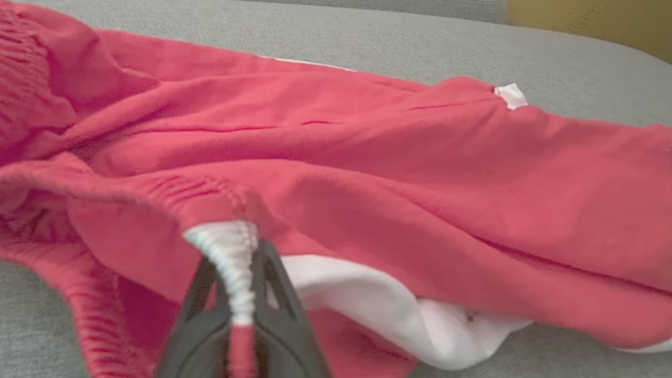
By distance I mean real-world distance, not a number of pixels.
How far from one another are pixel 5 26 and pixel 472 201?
0.557 feet

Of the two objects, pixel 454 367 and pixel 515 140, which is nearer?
pixel 454 367

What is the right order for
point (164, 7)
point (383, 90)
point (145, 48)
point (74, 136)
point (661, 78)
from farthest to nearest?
point (661, 78)
point (164, 7)
point (383, 90)
point (145, 48)
point (74, 136)

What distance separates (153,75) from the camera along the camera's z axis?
0.180 meters

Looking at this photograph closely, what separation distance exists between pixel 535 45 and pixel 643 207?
254 millimetres

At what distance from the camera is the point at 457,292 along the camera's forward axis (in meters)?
0.157

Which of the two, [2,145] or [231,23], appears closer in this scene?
[2,145]

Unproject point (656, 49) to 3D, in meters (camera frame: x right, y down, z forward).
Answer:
(0.445, -0.196, 0.726)

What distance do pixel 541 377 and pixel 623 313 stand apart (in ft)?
0.126

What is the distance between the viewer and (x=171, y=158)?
0.479 feet

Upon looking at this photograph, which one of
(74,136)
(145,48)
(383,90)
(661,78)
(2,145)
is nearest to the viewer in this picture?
(2,145)

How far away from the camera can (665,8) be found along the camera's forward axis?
0.666 metres

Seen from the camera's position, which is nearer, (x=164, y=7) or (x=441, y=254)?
(x=441, y=254)

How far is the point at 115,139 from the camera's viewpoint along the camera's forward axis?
0.491ft

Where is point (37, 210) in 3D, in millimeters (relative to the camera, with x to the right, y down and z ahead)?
(-87, 6, 116)

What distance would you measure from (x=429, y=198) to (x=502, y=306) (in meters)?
0.044

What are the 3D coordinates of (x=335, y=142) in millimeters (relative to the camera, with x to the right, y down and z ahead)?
(-1, -17, 165)

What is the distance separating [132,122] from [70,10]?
141mm

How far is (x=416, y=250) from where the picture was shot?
15.0 cm

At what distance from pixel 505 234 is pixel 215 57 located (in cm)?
13.8

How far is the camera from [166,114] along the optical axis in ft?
0.540

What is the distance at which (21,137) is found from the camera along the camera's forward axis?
12.4 centimetres

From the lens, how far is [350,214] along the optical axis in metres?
0.143
